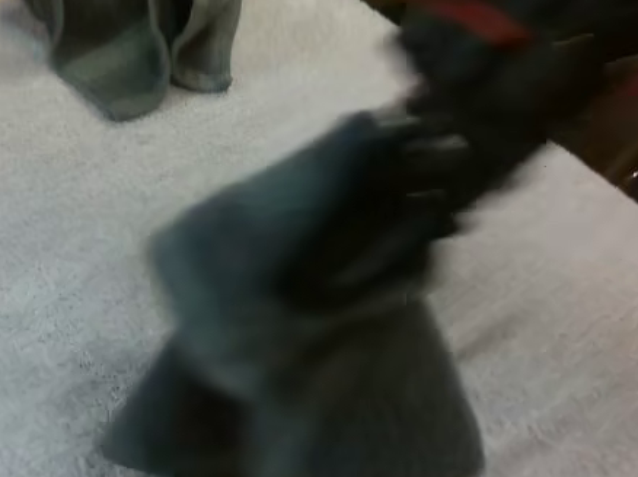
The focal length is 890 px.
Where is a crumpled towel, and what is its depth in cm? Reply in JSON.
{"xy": [128, 39], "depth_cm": 61.4}
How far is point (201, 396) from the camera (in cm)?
38.1
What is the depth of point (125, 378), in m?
0.470
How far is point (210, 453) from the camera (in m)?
0.389
